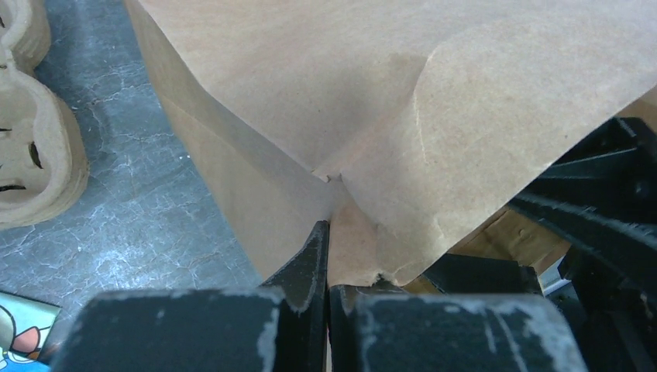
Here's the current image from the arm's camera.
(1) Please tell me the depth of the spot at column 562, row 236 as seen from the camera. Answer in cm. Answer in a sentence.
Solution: In this image, the depth of the spot at column 562, row 236 is roughly 12.9 centimetres.
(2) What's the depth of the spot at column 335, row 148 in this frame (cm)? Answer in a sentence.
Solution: From the viewpoint of this photo, the spot at column 335, row 148 is 10.7 centimetres away.
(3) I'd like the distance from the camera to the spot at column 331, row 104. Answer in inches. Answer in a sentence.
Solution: Looking through the camera, the spot at column 331, row 104 is about 4.4 inches away.
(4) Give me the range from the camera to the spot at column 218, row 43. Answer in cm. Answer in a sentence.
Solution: The depth of the spot at column 218, row 43 is 16.0 centimetres.
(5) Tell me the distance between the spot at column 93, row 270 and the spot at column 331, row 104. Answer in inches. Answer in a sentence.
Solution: From the spot at column 93, row 270 to the spot at column 331, row 104 it is 11.6 inches.
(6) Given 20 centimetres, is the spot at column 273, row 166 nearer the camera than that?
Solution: yep
